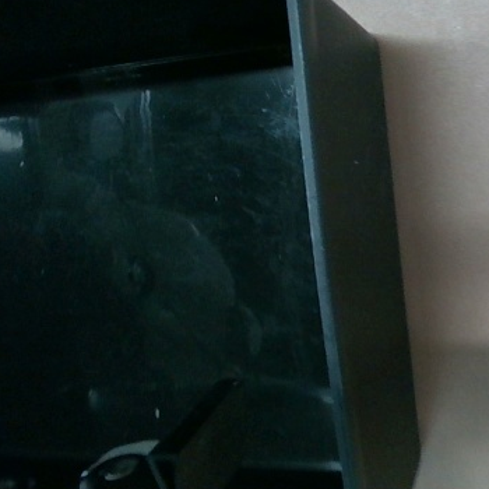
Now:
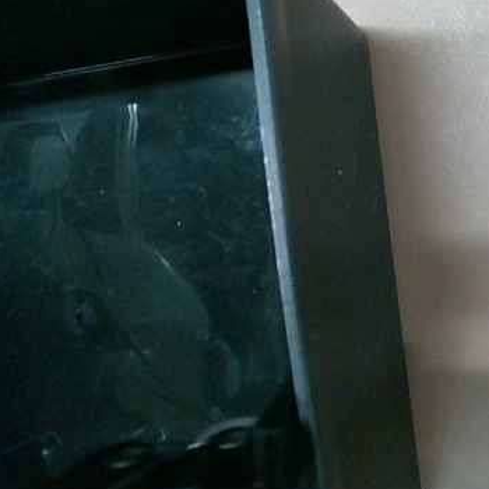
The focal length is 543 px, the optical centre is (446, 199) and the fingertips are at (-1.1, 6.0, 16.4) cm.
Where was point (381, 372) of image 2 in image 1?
[390, 345]
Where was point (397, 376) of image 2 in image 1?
[402, 344]
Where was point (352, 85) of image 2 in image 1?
[367, 89]
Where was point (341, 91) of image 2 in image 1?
[359, 95]
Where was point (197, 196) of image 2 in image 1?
[232, 175]
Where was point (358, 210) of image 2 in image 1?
[370, 193]
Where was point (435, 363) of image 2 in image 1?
[434, 327]
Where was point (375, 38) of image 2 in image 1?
[385, 44]
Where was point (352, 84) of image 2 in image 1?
[367, 88]
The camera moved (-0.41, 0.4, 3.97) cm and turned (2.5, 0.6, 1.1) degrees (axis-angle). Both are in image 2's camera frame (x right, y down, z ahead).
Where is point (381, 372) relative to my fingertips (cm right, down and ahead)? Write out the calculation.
Match in image 1: (390, 345)
Lens distortion: small
Without the rotation = (390, 345) rotated by (-2.5, -0.6, -1.1) degrees = (387, 372)
Disparity in x = 387 - 381 = 6 px, too small to triangulate
Depth ~ 18.8 cm
Right of the camera = (x - centre x) * depth / focal length = (381 - 446) * 18.8 / 543 = -2.3 cm
Down from the camera = (y - centre y) * depth / focal length = (372 - 199) * 18.8 / 543 = 6.0 cm
From the fingertips = (right, down, depth) - fingertips = (-2.3, 6.0, 18.8) - (-1.1, 6.0, 16.4) = (-1.2, 0.0, 2.4) cm
Between the fingers? no
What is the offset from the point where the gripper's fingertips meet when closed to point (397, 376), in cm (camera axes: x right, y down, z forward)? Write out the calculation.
Match in image 1: (402, 344)
Lens distortion: small
Without the rotation = (402, 344) rotated by (-2.5, -0.6, -1.1) degrees = (399, 371)
Disparity in y = 371 - 376 = -5 px, too small to triangulate
Depth ~ 20.8 cm
Right of the camera = (x - centre x) * depth / focal length = (397 - 446) * 20.8 / 543 = -1.9 cm
Down from the camera = (y - centre y) * depth / focal length = (376 - 199) * 20.8 / 543 = 6.8 cm
From the fingertips = (right, down, depth) - fingertips = (-1.9, 6.8, 20.8) - (-1.1, 6.0, 16.4) = (-0.8, 0.8, 4.4) cm
Between the fingers? no
